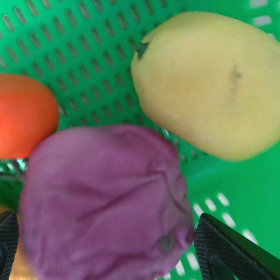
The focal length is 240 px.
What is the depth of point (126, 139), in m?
0.093
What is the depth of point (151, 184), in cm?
8.6
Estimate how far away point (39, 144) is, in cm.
10.0
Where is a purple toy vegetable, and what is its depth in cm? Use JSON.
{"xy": [101, 201], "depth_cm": 8.3}
